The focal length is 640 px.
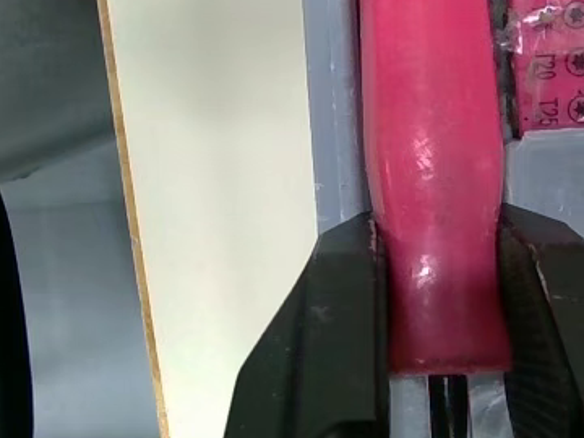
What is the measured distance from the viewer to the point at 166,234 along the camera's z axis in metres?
0.134

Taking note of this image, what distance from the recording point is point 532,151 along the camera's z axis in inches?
3.71

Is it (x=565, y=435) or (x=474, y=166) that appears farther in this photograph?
(x=474, y=166)

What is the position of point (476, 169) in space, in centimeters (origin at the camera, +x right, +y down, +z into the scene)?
(2.6, -0.7, 8.7)

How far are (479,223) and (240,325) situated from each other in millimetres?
62

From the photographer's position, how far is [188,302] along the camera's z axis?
13.5cm

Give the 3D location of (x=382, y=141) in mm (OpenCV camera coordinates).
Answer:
(13, -11, 90)

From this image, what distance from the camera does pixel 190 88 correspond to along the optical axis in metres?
0.127

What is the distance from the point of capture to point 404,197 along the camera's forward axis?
0.087 metres

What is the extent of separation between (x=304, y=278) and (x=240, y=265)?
5.1 cm

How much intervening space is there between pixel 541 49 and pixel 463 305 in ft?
0.137

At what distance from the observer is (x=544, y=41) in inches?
3.63

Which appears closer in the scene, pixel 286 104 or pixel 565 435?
pixel 565 435

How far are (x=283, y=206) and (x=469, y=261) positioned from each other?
49mm

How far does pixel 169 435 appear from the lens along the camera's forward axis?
14.2 centimetres

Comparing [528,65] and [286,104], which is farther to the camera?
[286,104]

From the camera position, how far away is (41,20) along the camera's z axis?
25.3 cm

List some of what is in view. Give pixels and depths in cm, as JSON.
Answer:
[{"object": "smooth pink-handled screwdriver", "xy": [427, 159], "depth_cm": 8.7}]
